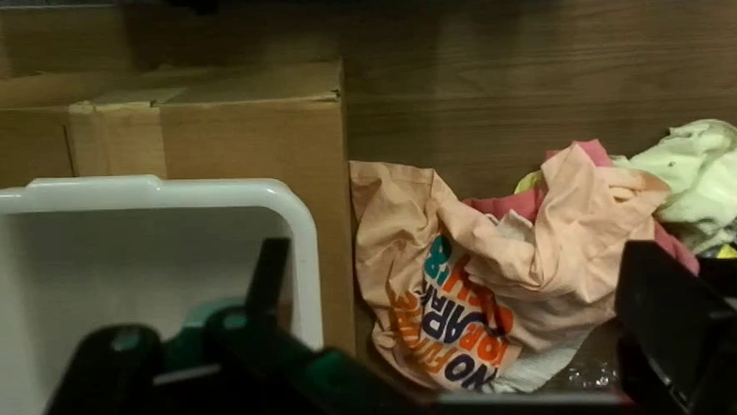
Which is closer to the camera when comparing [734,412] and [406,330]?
[734,412]

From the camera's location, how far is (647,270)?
14.9 cm

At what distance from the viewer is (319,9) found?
26.32 inches

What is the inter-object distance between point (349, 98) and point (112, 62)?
0.276 metres

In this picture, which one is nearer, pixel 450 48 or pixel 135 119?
pixel 135 119

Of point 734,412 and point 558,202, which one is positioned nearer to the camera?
point 734,412

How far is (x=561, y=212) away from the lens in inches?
26.58

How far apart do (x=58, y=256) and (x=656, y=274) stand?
44.8 cm

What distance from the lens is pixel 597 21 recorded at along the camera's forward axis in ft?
2.236

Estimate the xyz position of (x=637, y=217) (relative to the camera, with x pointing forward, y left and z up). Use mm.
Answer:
(673, -289, -10)

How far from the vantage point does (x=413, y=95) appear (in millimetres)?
703

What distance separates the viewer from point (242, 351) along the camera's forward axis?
4.18 inches

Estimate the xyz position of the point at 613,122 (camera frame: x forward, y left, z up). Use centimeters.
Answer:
(72.1, -28.5, 10.0)

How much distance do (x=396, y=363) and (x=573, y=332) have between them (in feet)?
0.711

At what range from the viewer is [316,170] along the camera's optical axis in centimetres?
45.8

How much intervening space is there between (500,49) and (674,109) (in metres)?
0.216

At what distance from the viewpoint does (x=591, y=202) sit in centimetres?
68.2

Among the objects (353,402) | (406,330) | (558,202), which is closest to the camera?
(353,402)

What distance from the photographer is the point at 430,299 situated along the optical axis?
0.728 metres

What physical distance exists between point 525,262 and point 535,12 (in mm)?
276

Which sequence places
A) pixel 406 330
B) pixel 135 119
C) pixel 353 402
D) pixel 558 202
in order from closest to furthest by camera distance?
pixel 353 402, pixel 135 119, pixel 558 202, pixel 406 330

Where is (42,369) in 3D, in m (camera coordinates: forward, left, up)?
(0.500, 0.269, -0.133)

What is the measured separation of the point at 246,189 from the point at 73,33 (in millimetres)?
447
